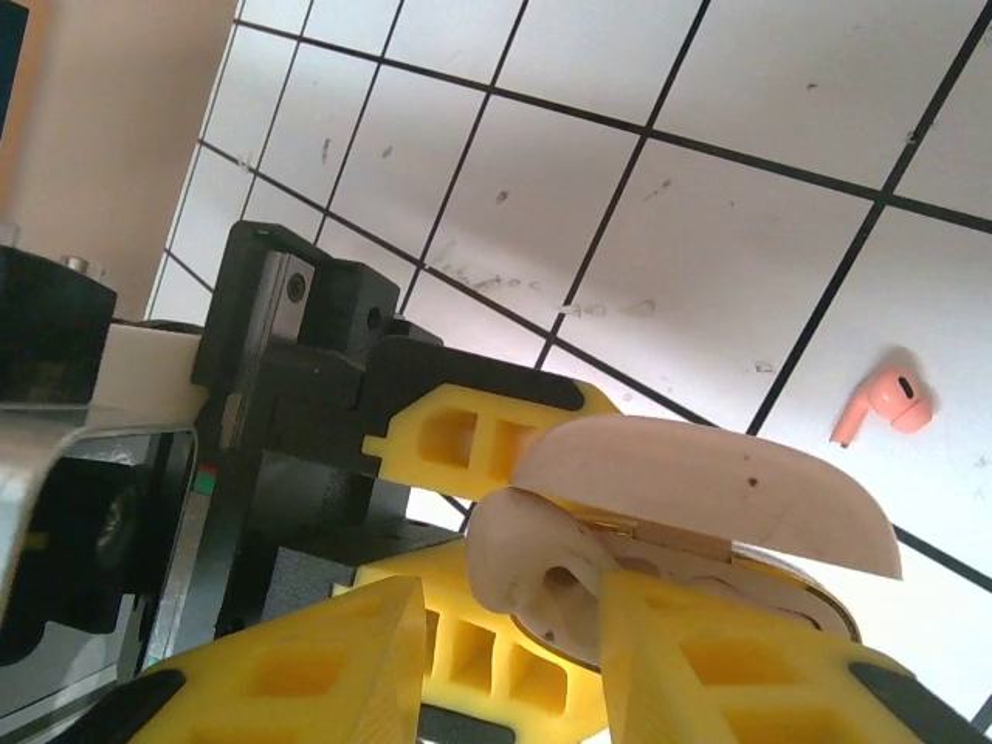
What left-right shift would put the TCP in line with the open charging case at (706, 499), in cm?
Right 2.5 cm
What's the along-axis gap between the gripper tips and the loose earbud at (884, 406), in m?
~0.106 m
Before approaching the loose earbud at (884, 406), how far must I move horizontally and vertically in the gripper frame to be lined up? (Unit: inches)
Right 4.9 in, down 1.0 in
